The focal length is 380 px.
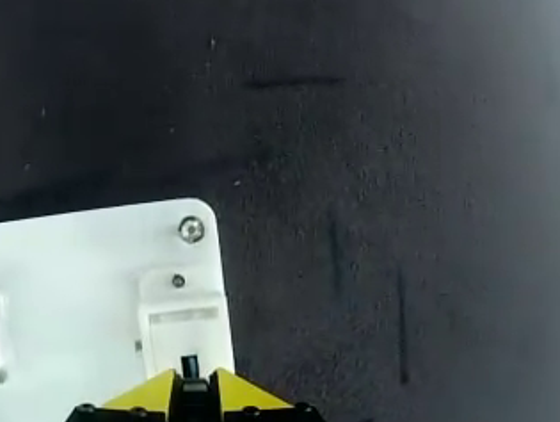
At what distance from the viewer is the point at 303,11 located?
0.163m

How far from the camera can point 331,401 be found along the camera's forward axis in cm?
15.6

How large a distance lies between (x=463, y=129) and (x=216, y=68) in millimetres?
132

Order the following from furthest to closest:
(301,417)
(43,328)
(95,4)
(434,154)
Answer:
(434,154), (95,4), (43,328), (301,417)

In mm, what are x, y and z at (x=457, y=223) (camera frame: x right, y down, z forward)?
(93, 5, 180)

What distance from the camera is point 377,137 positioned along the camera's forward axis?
16.8cm

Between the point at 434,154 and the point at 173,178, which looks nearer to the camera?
the point at 173,178

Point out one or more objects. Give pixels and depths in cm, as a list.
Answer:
- small black connector (189,364): 11.1 cm
- white socket block (178,316): 11.2 cm

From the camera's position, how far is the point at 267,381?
5.83 inches

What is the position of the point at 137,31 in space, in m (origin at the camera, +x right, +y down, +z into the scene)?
(-0.058, -0.079, 0.141)

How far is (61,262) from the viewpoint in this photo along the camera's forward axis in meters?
0.120

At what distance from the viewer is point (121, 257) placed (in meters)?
0.126

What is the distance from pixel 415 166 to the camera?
0.174 m

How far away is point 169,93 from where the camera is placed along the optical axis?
0.471 ft

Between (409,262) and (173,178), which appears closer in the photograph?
(173,178)

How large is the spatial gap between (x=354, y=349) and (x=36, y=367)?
13.5 cm

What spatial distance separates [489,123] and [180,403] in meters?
0.209

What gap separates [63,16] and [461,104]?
20.4cm
